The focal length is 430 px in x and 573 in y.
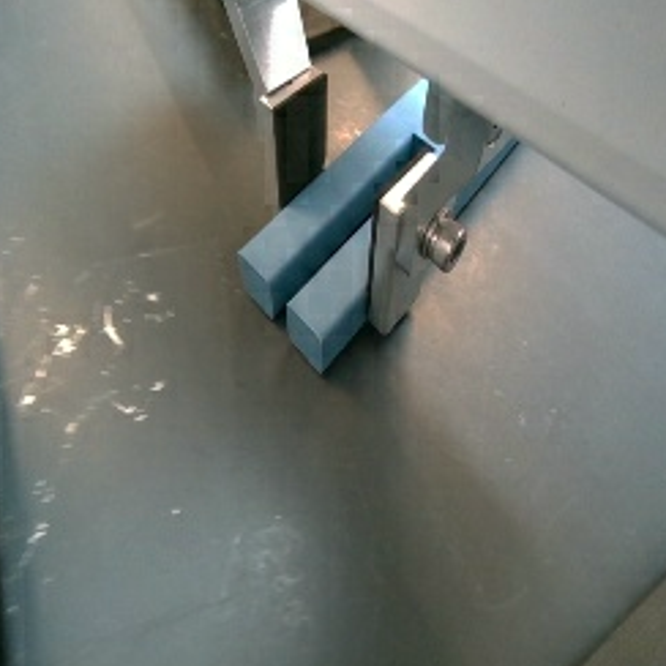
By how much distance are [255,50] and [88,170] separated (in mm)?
90

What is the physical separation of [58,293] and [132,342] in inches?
1.34

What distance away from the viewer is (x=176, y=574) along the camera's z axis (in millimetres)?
111

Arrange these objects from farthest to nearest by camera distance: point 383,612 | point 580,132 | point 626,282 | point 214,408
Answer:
point 626,282
point 214,408
point 383,612
point 580,132

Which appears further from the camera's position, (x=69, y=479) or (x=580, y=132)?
(x=69, y=479)

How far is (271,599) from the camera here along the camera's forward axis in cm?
10.9

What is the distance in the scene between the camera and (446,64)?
0.238ft

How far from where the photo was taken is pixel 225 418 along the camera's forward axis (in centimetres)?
13.0

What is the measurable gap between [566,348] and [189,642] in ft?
0.432

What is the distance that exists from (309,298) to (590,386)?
0.304ft

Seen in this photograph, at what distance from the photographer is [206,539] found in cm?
11.5

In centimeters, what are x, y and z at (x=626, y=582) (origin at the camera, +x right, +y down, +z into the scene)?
(7.7, 4.9, 11.3)

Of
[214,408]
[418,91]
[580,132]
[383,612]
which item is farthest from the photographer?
[418,91]

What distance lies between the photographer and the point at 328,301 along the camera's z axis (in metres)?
0.139

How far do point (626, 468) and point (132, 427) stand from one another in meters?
0.148

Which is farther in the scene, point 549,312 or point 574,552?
point 549,312

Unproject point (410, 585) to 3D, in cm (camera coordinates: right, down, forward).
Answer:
(2.0, 5.0, 11.1)

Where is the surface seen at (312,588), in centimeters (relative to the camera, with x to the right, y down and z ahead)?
(-0.5, 5.0, 11.1)

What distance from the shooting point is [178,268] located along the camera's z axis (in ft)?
0.504

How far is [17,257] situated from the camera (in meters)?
0.154

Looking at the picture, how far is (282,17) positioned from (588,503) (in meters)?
0.143

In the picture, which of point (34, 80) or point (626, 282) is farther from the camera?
point (34, 80)

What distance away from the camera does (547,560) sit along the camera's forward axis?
0.115 metres
